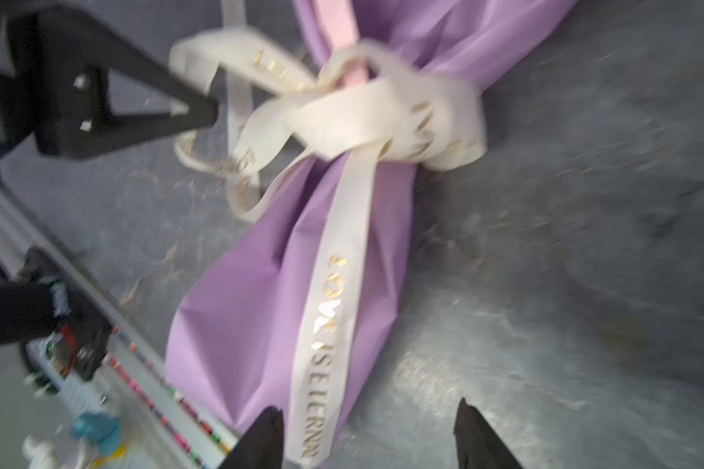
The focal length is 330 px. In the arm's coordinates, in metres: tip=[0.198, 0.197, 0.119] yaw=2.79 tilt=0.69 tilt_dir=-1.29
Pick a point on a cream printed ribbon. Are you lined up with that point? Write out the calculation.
Cream printed ribbon: at (410, 117)
Where the gripper would land if lowered vertically: (446, 342)
Error right in the picture ≈ 0.003 m
Error up in the picture ≈ 0.098 m
Picture right, in the arm's axes = (cos(yaw), sin(yaw)) = (cos(2.79), sin(2.79)) = (-0.939, 0.344)
Picture up, in the arm's axes = (-sin(yaw), cos(yaw)) = (-0.344, -0.939)
Move = error right * picture right + error up * picture up = 0.003 * (-0.939, 0.344) + 0.098 * (-0.344, -0.939) = (-0.037, -0.091) m
Goal = tip + move = (0.198, 0.197) + (-0.037, -0.091) = (0.161, 0.106) m
Distance to move = sqrt((-0.037)^2 + (-0.091)^2) = 0.098 m
Lined up (within 0.02 m)? 0.098 >= 0.02, so no
